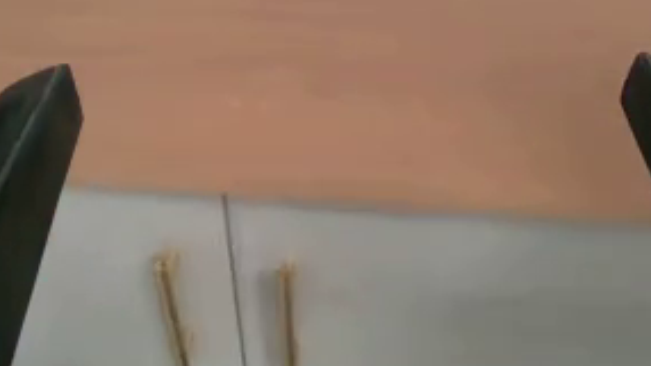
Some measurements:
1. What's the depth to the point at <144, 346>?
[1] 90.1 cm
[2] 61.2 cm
[2] 61.2 cm
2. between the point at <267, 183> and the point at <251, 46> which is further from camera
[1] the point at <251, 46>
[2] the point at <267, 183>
[1] the point at <251, 46>
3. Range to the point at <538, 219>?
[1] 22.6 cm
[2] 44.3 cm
[2] 44.3 cm
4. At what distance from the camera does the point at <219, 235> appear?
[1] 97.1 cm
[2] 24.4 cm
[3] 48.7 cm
[3] 48.7 cm
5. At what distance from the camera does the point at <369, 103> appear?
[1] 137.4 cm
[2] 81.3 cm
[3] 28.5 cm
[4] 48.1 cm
[4] 48.1 cm
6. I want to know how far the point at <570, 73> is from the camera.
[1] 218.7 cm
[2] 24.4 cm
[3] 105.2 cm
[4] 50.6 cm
[4] 50.6 cm
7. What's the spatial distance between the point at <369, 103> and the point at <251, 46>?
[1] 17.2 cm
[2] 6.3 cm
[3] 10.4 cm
[3] 10.4 cm
